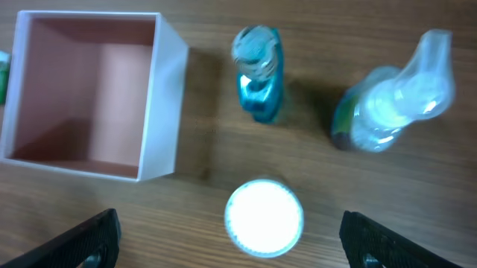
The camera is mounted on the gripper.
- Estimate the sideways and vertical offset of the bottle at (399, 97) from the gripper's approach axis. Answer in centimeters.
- Right: 11.1 centimeters and up: 2.6 centimeters
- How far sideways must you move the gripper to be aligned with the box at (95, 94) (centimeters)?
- Left: 22.6 centimeters
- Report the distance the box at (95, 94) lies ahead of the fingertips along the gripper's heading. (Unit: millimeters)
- Around 299 millimeters
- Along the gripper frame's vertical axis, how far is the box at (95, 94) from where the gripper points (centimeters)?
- Down: 3.1 centimeters
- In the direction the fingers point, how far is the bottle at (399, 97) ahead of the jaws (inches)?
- Around 3.5 inches
